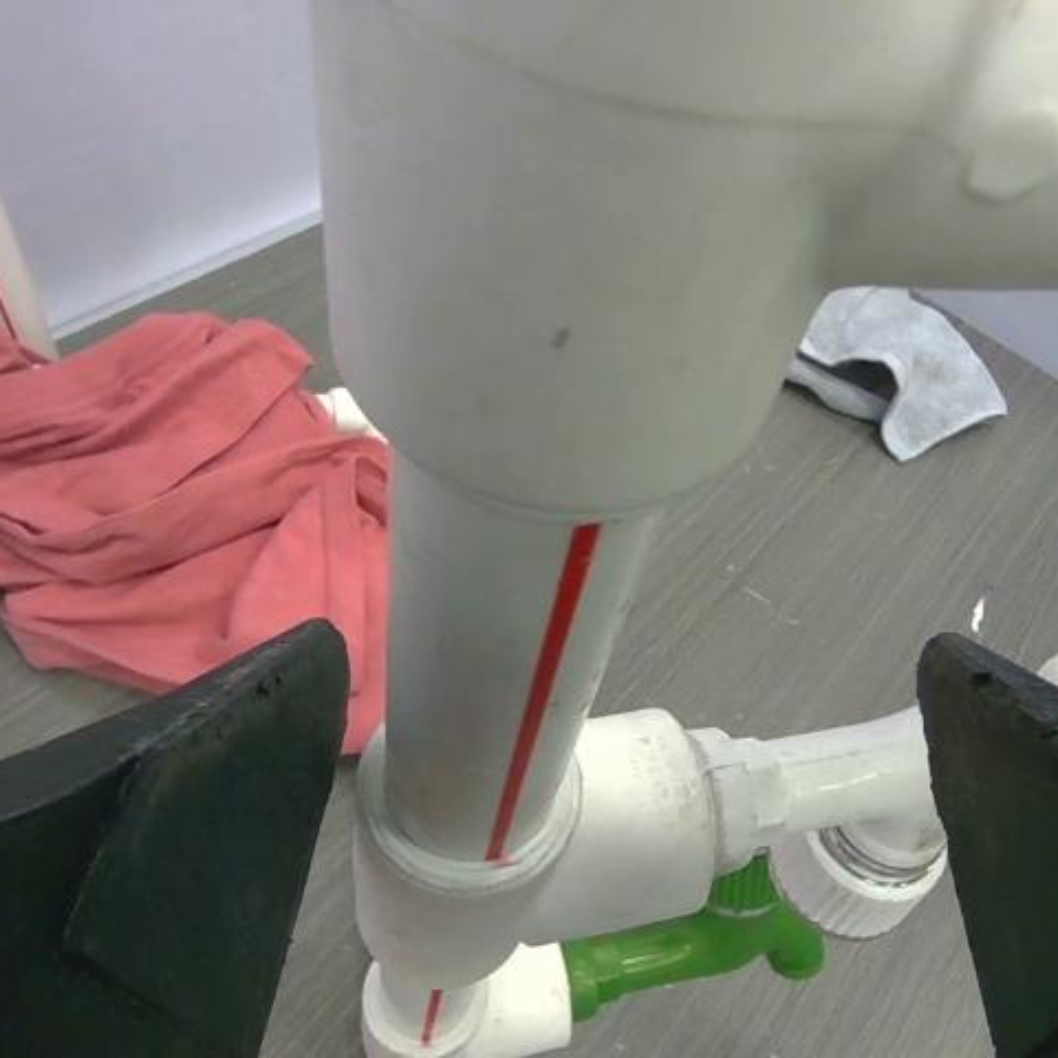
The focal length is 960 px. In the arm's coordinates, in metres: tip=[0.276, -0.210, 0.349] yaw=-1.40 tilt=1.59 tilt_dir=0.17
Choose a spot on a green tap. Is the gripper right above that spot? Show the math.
Green tap: pixel (702, 946)
Going straight down, the gripper lands at: (590, 777)
Offset right in the image ≈ 0.051 m
Offset up in the image ≈ 0.012 m, ignoring height (the point only appears below the landing spot because of the viewpoint)
Image right, in the arm's axes = (cos(yaw), sin(yaw)) = (cos(-1.40), sin(-1.40)) = (0.170, -0.985)
Image up, in the arm's axes = (-sin(yaw), cos(yaw)) = (0.985, 0.170)
Move = offset right · image right + offset up · image up = 0.051 · (0.170, -0.985) + 0.012 · (0.985, 0.170) = (0.020, -0.048) m
New position = tip + move = (0.276, -0.210) + (0.020, -0.048) = (0.296, -0.258) m
Distance to move = √(0.020² + (-0.048)²) = 0.052 m
Lined up (within 0.02 m)? 0.052 ≥ 0.02, so no
